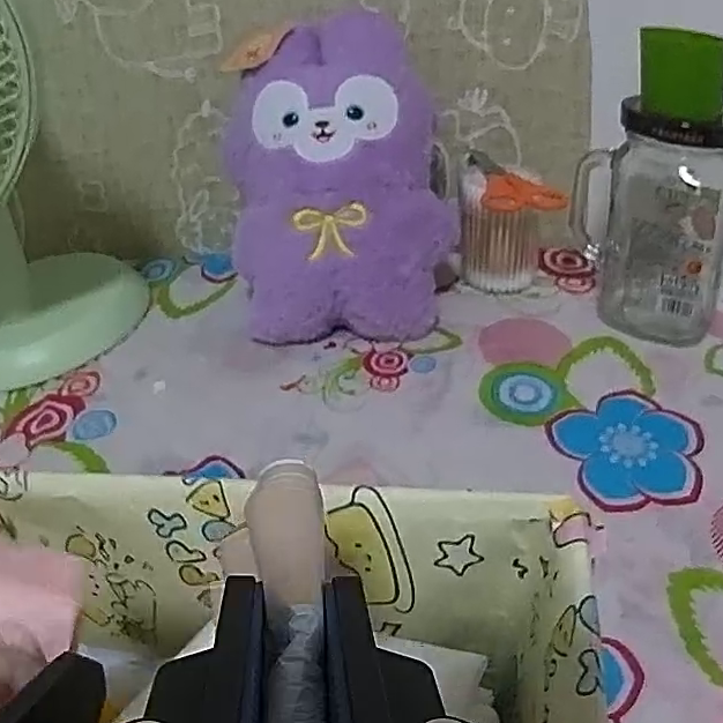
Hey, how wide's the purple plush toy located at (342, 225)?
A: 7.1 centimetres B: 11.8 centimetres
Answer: B
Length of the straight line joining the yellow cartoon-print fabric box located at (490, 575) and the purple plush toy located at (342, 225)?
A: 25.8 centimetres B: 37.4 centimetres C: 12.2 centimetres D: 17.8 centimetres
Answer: A
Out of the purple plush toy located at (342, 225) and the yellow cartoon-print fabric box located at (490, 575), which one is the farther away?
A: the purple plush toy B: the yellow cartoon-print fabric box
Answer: A
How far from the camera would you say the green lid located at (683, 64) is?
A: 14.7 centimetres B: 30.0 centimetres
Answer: B
